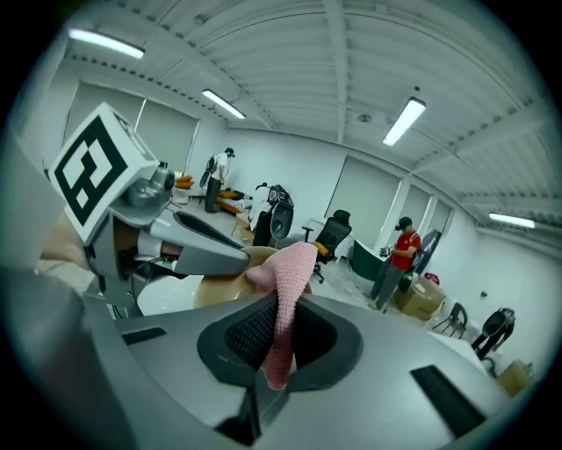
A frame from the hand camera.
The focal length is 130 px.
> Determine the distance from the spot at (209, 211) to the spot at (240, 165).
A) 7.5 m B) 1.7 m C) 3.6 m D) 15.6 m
B)
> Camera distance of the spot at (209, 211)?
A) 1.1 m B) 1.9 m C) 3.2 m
C)
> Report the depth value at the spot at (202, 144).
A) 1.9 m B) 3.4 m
B)
